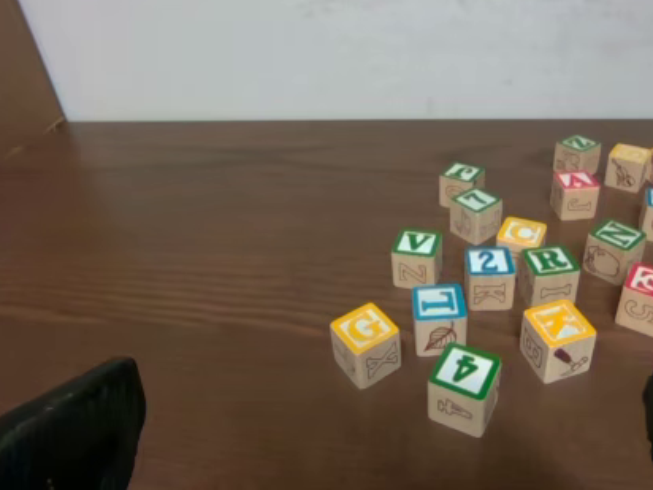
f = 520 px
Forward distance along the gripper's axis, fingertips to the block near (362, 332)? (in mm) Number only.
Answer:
156
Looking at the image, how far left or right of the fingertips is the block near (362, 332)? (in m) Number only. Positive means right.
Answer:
-0.015
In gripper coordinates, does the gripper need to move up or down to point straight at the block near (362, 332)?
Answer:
down
